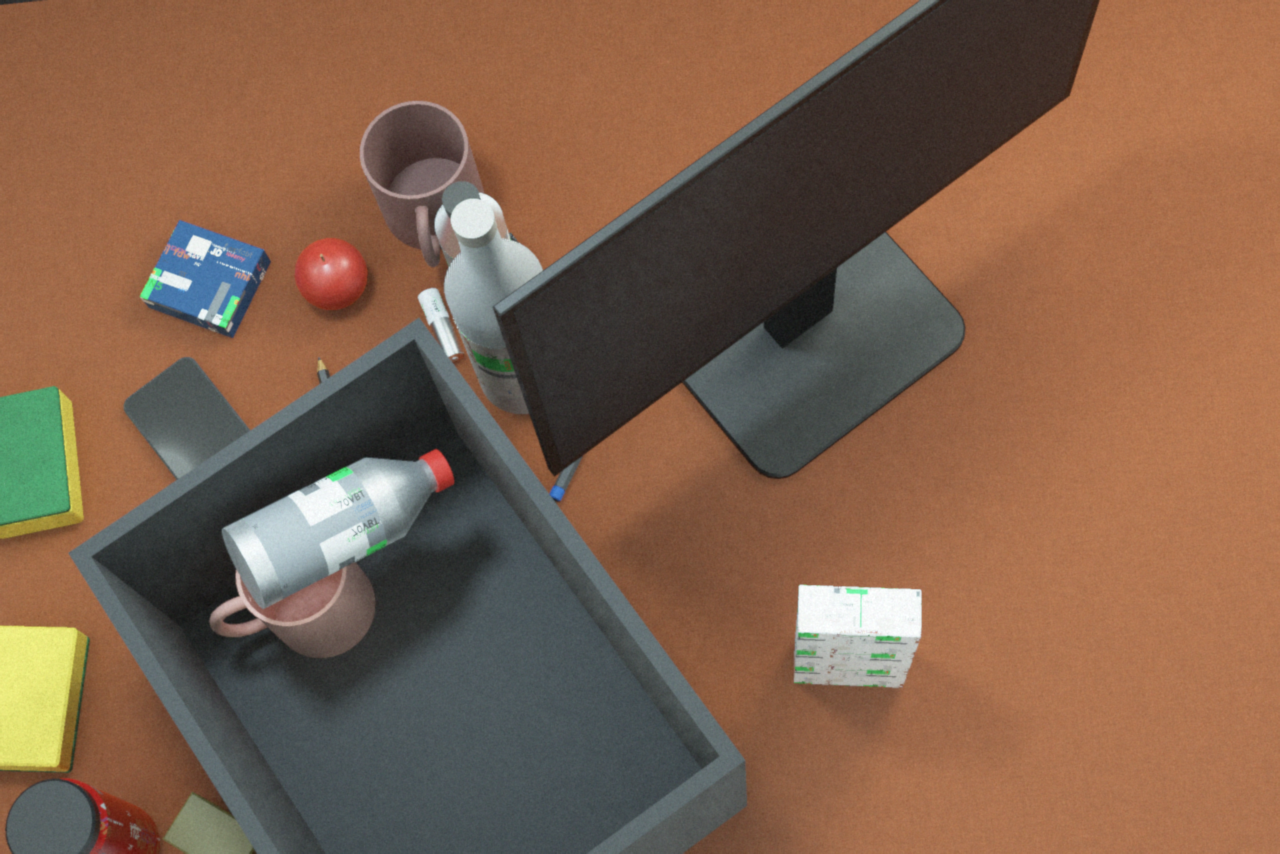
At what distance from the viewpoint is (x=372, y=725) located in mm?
1501

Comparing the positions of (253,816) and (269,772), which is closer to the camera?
(253,816)

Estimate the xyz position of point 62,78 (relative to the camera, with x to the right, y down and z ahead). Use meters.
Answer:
(-0.527, -0.318, 1.717)

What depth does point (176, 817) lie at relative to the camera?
4.698ft

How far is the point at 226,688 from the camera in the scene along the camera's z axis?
1518 mm

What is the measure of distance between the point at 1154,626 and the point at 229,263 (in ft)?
2.711

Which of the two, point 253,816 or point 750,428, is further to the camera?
point 750,428

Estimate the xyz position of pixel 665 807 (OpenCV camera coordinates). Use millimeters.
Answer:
(17, 253, 1251)

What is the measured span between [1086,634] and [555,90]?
0.661 meters

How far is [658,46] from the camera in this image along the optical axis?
5.548 ft

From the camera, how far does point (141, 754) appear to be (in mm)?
1507

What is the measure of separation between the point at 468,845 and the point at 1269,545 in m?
0.680

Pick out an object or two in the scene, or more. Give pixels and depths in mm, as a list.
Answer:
- battery (441, 324): 1595 mm
- monitor (790, 244): 1357 mm

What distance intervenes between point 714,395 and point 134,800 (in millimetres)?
570

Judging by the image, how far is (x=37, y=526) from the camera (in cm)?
156.1

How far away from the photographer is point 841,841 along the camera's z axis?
1452 millimetres

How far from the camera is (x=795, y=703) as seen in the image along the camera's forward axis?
1489mm

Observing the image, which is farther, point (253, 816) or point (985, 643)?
point (985, 643)
